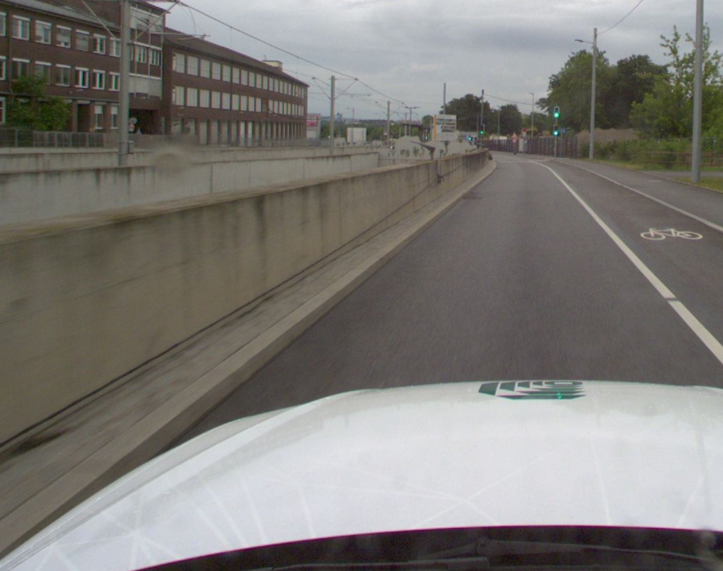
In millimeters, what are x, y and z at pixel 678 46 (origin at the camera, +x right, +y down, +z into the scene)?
(28584, -20829, 50535)

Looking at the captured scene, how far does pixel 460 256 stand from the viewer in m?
8.65

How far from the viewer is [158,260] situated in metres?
4.57

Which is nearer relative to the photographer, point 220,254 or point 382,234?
point 220,254

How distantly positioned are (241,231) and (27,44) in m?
69.4

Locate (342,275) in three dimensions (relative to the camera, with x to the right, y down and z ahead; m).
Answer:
(-0.15, -0.12, 7.17)

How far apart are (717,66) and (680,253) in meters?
51.8

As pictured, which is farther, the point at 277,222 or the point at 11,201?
the point at 11,201

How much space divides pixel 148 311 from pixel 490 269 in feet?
13.7

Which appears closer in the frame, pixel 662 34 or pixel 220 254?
pixel 220 254

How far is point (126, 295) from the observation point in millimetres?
4328

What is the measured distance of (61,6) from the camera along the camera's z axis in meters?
77.8

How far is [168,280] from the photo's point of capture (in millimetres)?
4724

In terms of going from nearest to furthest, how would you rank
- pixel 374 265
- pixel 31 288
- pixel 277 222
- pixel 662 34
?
pixel 31 288, pixel 277 222, pixel 374 265, pixel 662 34

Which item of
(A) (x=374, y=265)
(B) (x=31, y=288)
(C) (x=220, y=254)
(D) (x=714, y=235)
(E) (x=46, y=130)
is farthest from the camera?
(E) (x=46, y=130)

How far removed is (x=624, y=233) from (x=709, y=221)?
2022 millimetres

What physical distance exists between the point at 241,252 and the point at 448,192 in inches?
500

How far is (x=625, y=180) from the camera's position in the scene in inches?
851

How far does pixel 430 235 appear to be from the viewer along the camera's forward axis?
10.5 meters

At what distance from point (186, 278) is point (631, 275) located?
4624mm

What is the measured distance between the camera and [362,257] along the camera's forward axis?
8079mm

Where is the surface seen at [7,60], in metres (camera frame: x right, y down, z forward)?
(-30.49, -20.13, 62.86)

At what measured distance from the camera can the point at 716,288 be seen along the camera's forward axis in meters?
6.10
